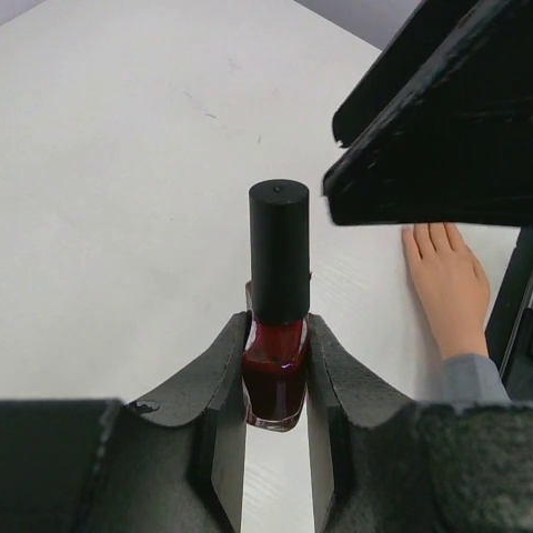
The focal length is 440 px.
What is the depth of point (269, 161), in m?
0.529
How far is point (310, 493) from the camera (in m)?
0.377
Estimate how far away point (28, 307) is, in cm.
39.9
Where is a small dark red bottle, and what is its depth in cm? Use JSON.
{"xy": [279, 285], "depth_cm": 10.4}
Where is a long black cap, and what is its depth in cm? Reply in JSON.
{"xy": [277, 200], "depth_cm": 9.5}
